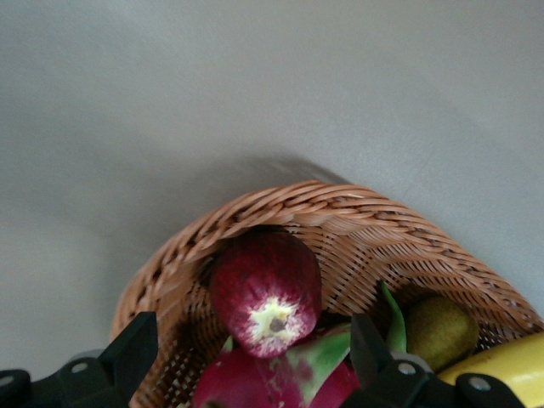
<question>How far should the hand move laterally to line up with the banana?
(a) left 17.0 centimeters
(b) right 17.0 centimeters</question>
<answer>(b)</answer>
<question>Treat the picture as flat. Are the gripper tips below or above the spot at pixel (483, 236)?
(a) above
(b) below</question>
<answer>(b)</answer>
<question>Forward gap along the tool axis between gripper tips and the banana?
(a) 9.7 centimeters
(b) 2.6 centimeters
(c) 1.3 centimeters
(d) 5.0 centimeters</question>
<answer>(d)</answer>
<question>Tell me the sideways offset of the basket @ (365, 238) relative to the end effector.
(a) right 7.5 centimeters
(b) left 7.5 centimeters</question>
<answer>(a)</answer>
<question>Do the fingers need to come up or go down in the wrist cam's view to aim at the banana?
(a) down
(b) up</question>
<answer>(a)</answer>
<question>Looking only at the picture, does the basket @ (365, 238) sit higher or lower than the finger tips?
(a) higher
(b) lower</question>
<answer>(a)</answer>
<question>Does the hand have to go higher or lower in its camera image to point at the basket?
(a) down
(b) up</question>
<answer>(b)</answer>
